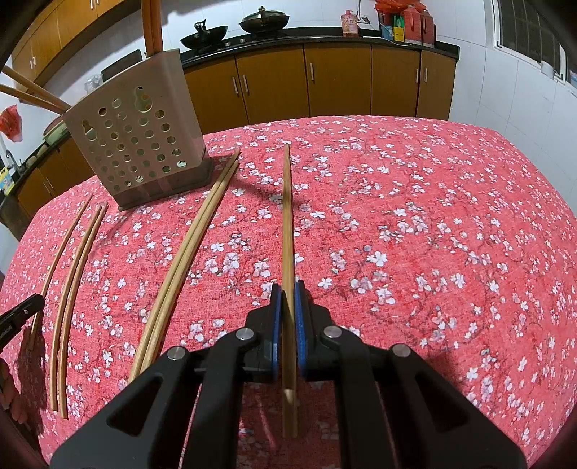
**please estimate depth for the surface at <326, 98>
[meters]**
about 1.157 meters

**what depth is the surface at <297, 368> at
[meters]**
about 0.101 meters

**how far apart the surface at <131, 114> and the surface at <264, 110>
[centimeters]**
about 121.2 centimeters

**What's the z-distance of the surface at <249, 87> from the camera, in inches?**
about 41.3 inches

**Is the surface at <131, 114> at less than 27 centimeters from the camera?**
yep

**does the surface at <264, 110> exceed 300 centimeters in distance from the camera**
nope

